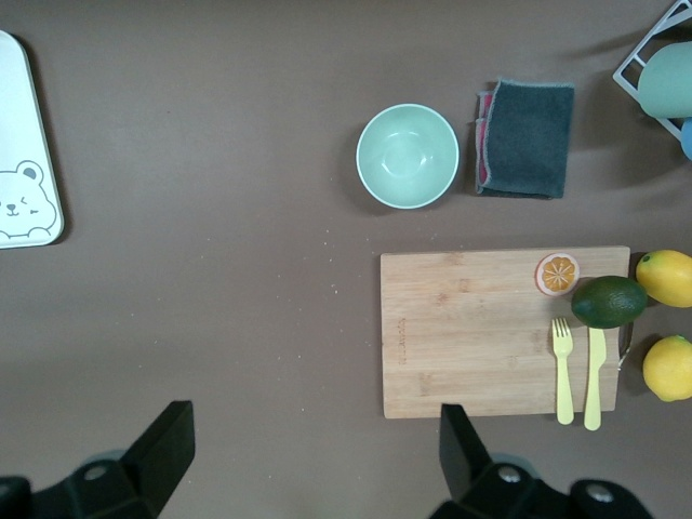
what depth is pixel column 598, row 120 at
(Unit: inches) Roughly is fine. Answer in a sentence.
In this image, the depth of pixel column 598, row 120 is roughly 21 inches.
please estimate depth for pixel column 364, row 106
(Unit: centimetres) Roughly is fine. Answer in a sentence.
Pixel column 364, row 106 sits 53 centimetres from the camera.
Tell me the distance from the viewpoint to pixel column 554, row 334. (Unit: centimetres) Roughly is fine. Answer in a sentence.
The camera is separated from pixel column 554, row 334 by 56 centimetres.
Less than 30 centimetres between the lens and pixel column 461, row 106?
nope
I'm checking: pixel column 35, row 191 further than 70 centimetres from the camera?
nope
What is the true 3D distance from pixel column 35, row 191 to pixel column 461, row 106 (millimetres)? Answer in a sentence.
The real-world distance between pixel column 35, row 191 and pixel column 461, row 106 is approximately 572 millimetres.
